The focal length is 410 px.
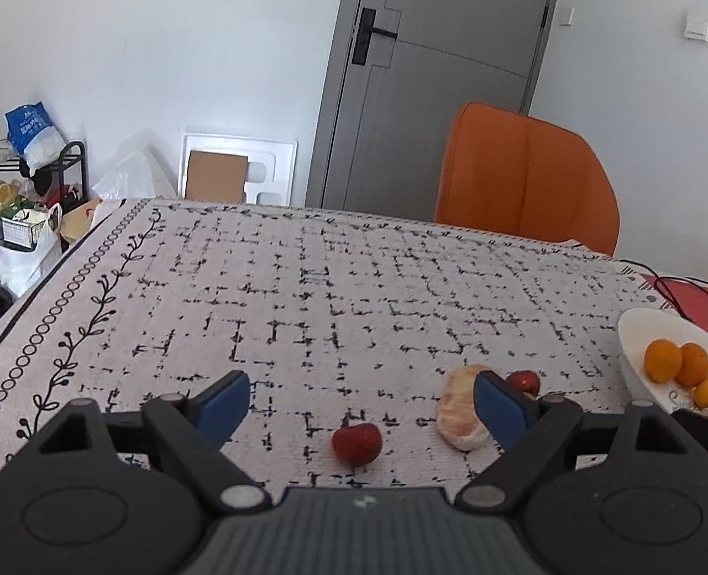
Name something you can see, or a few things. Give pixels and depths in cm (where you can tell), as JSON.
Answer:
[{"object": "patterned worktop", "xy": [312, 296], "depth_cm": 31.9}, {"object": "red strawberry", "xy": [356, 442], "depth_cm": 19.0}, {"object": "small dark red fruit", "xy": [523, 380]}]

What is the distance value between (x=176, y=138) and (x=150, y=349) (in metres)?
1.529

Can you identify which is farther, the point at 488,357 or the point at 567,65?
the point at 567,65

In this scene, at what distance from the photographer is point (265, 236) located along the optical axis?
0.392 metres

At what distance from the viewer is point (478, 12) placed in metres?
1.343

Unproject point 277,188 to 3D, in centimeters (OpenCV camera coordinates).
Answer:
(-31.7, -40.7, 163.6)

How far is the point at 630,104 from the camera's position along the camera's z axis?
99.4 cm

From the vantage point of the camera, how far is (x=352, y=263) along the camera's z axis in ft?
1.229

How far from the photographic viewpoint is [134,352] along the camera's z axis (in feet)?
0.748

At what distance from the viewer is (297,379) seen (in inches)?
9.34

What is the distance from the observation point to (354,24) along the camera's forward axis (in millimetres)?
1333

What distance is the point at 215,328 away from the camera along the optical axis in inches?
10.35

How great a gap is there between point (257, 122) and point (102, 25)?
2.686 feet

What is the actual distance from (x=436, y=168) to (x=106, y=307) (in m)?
1.610

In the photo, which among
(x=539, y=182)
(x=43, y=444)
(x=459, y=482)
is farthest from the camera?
(x=539, y=182)

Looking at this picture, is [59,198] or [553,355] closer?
[553,355]

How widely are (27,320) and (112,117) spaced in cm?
157.2

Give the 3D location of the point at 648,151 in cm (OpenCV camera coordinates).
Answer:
(87.6, -40.2, 94.3)
